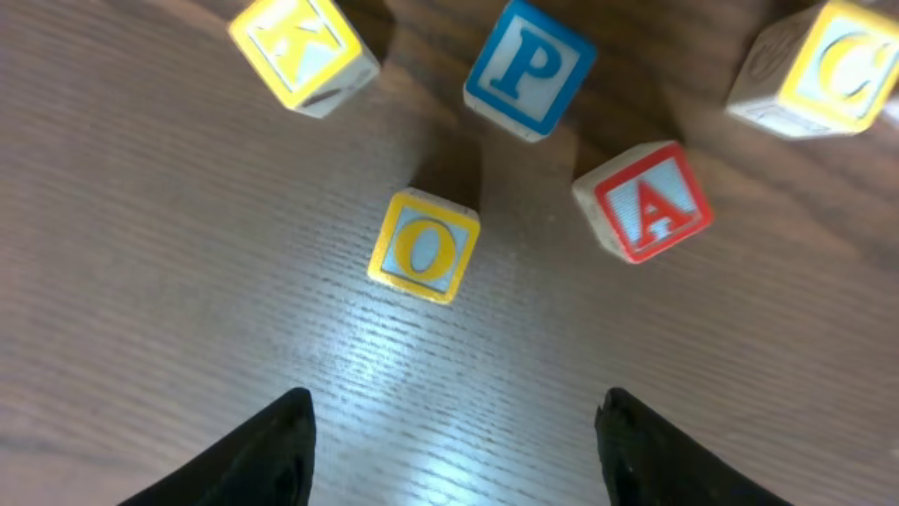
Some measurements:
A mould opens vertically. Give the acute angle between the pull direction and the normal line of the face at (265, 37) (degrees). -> 1 deg
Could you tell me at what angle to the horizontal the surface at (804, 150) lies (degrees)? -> 0 deg
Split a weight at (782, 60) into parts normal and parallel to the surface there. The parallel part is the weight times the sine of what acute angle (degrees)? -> 88 deg
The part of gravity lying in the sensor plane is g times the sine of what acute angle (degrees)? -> 11 deg
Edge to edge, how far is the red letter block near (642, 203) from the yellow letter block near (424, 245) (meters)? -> 0.04 m
